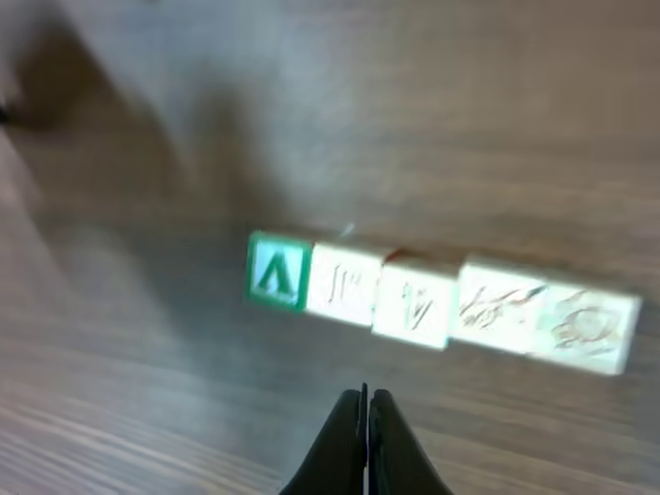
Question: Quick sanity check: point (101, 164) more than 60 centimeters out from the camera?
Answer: no

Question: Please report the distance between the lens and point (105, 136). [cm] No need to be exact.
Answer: Approximately 26 centimeters.

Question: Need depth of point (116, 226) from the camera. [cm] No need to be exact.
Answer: 26 centimeters.

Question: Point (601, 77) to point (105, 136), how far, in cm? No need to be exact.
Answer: The distance is about 25 centimeters.

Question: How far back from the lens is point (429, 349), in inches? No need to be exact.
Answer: Estimated at 8 inches.

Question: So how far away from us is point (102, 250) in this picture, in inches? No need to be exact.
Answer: Point (102, 250) sits about 10 inches away.

